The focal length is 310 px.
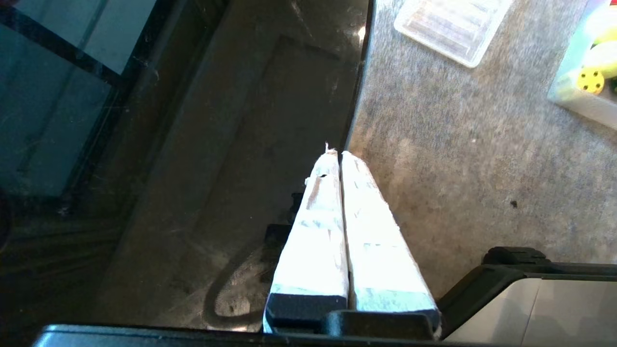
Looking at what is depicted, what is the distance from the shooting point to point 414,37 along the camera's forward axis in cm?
62.4

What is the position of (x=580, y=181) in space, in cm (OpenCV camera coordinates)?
(52.5, 0.6, 59.7)

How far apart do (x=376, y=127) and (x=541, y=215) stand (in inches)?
14.11

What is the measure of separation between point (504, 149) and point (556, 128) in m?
0.11

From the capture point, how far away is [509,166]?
60.2 centimetres

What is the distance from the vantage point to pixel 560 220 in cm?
59.3

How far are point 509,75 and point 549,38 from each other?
11.3 centimetres

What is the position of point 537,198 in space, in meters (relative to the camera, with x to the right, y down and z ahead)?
(0.442, 0.039, 0.596)

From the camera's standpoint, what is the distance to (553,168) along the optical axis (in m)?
0.60

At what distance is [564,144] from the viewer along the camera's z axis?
603mm

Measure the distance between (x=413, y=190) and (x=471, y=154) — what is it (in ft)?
0.44

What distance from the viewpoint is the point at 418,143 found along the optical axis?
0.61 m

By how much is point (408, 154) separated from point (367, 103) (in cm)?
13.0

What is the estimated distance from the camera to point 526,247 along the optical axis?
0.52 m

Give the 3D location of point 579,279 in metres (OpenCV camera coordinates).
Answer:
(0.335, 0.124, 0.382)

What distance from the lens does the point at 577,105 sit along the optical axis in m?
0.58

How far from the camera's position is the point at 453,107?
61.3cm

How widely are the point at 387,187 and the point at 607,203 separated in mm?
421
